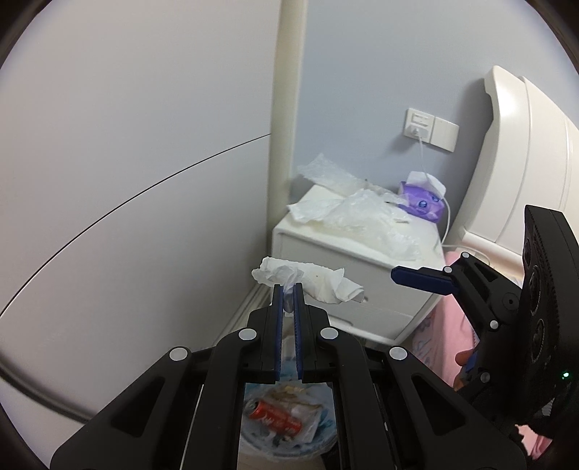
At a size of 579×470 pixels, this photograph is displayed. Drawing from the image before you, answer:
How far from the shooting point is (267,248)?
89.3cm

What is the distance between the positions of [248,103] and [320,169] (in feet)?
0.979

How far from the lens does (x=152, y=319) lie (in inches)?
14.63

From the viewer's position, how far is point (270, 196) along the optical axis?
79.3 cm

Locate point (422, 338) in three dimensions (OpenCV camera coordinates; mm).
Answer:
(349, 263, 452)

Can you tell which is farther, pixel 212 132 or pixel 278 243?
pixel 278 243

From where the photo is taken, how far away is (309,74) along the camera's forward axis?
0.551 m

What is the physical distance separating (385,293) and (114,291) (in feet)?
1.724

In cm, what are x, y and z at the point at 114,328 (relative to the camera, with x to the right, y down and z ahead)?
(-30.0, 16.2, 27.7)

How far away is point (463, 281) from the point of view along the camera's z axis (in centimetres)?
14.3

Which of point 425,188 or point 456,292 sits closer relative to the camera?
point 456,292

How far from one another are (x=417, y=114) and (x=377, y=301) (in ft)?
1.736

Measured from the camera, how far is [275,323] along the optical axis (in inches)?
3.48

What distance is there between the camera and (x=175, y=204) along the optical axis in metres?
0.367

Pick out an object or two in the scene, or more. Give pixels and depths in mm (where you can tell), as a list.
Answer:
- red can (277, 418): 387 mm
- white nightstand (326, 253): 454 mm
- crumpled white tissue (318, 282): 145 mm
- white headboard (525, 163)
- wall socket (420, 125): 506 mm
- trash bin (253, 445)

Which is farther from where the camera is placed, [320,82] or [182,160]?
[320,82]

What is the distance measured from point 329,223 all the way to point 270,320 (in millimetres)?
366

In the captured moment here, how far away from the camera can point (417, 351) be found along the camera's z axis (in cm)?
45.3
